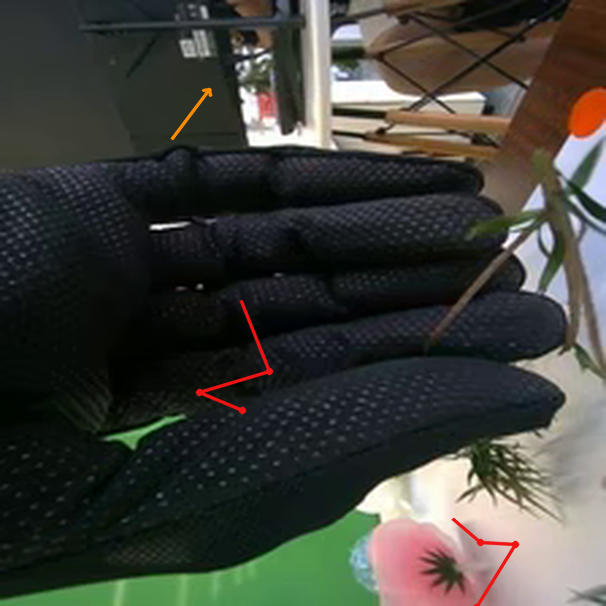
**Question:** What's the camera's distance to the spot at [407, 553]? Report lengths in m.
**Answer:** about 0.166m

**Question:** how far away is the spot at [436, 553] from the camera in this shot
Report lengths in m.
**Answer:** about 0.167m

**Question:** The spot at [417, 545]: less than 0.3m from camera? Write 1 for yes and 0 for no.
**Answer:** 1

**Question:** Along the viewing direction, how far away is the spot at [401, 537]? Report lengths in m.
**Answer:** about 0.173m

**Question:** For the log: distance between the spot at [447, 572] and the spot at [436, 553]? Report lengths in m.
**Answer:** about 0.008m

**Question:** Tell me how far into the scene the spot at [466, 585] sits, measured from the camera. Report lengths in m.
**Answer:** about 0.160m

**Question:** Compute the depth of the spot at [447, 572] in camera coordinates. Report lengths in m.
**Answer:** about 0.160m

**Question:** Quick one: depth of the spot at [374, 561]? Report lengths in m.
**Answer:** about 0.165m

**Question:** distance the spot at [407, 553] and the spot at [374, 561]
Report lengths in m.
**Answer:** about 0.011m

